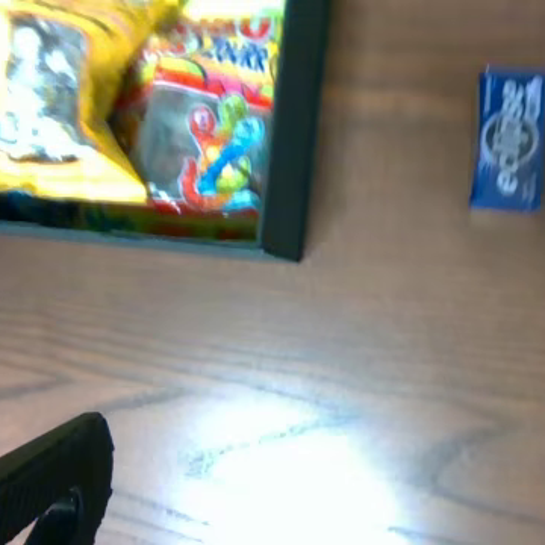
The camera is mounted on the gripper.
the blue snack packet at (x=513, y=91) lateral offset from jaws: Right: 4 inches
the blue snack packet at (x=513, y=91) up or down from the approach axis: Up
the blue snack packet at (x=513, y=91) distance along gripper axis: 9 inches
